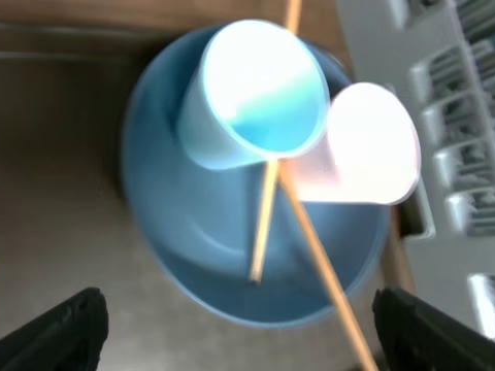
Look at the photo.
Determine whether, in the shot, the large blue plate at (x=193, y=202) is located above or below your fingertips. The large blue plate at (x=193, y=202) appears above the fingertips in the shot.
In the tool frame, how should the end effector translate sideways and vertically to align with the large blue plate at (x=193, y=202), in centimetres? You'd move 3.1 centimetres left and 4.3 centimetres down.
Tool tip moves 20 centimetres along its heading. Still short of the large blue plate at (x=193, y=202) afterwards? no
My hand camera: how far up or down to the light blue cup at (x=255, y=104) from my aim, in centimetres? 2.1 centimetres up in the tool frame.
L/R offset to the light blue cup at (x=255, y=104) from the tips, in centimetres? Probably 1.2 centimetres right.
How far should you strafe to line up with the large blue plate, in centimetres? Around 3.1 centimetres left.
